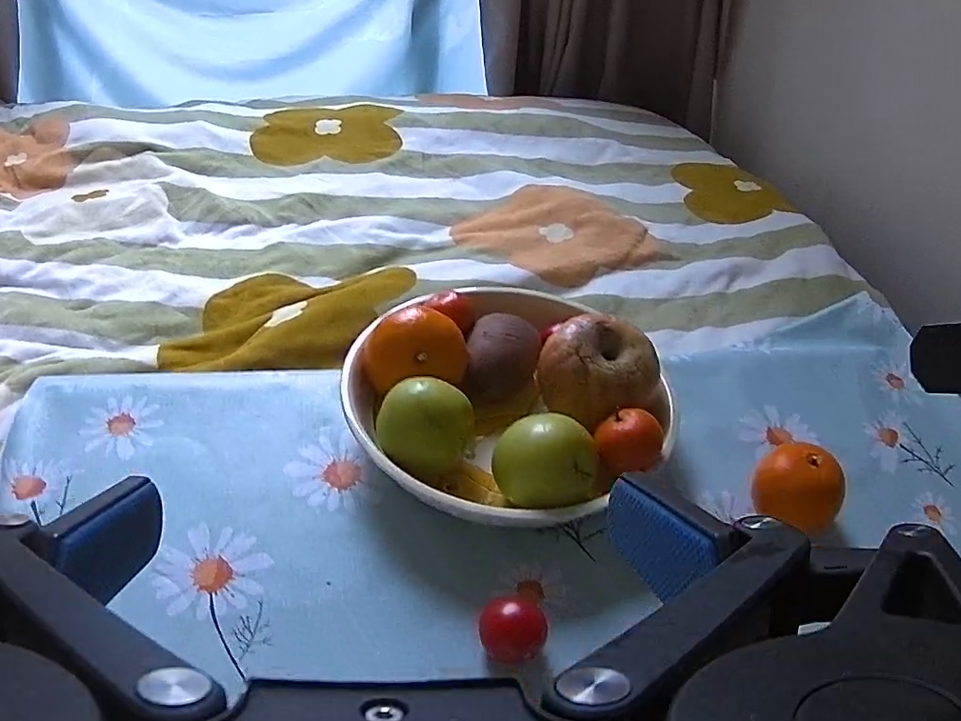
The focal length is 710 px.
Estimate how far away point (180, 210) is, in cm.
103.5
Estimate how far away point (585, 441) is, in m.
0.353
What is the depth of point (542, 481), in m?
0.344
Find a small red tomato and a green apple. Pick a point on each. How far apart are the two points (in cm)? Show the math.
Small red tomato: pixel (514, 626), depth ≈ 29.8 cm
Green apple: pixel (546, 458), depth ≈ 34.6 cm
Offset across the image ≈ 7.3 cm
Depth offset = 34.6 - 29.8 = 4.8 cm
Distance = √(offset across the image² + depth offset²) = √(7.3² + 4.8²) = 8.7 cm
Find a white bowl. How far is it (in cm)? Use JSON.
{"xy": [492, 299], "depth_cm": 49.1}
